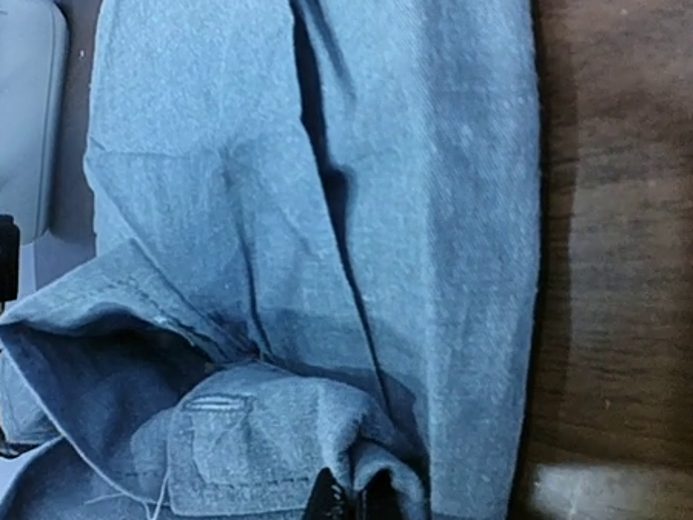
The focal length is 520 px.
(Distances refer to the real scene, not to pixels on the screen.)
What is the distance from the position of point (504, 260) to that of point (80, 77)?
37.4 centimetres

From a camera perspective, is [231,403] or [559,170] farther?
[231,403]

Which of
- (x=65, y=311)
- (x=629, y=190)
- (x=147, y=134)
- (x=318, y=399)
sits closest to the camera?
(x=629, y=190)

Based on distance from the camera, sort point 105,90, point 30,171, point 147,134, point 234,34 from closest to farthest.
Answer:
point 234,34 < point 147,134 < point 105,90 < point 30,171

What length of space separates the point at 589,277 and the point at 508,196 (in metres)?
0.017

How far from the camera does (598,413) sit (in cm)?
7.0

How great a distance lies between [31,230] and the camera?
44.2cm

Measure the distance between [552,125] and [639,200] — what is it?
0.018m

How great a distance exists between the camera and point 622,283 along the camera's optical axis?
0.067m

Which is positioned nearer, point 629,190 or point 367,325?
point 629,190

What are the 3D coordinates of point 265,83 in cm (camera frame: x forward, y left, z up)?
(11.1, 1.8, 3.9)

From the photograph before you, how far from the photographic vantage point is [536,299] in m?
0.078

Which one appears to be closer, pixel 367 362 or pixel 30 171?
pixel 367 362

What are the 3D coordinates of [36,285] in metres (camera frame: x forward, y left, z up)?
(0.618, 0.416, -0.041)

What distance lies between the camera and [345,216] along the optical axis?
0.322 ft

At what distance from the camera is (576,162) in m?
0.071

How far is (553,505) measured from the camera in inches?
2.98

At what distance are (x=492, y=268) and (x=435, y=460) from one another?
3.1 centimetres

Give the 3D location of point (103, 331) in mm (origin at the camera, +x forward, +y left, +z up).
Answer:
(148, 74, -23)

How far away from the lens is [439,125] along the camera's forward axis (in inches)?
2.76

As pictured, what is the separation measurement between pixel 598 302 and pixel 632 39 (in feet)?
0.125

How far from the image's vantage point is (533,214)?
71mm

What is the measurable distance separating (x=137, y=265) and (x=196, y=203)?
3.5 centimetres
